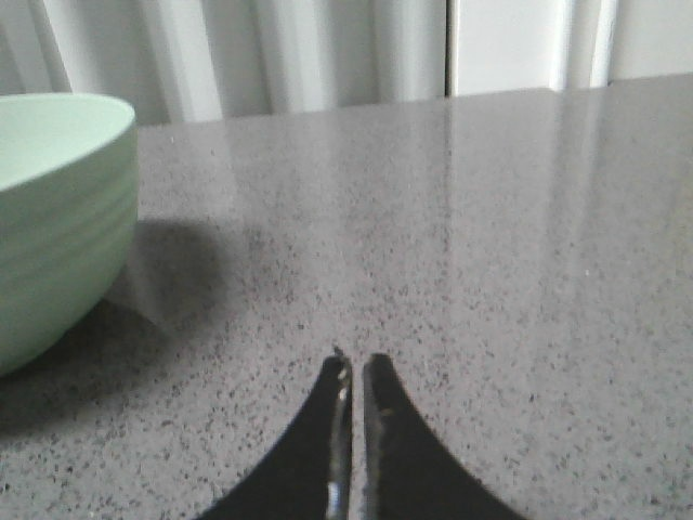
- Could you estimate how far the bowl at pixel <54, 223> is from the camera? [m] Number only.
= 0.194
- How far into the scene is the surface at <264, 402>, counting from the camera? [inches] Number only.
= 8.4
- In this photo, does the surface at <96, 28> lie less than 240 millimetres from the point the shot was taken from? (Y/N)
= N
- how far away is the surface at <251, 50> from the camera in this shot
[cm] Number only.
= 62.7
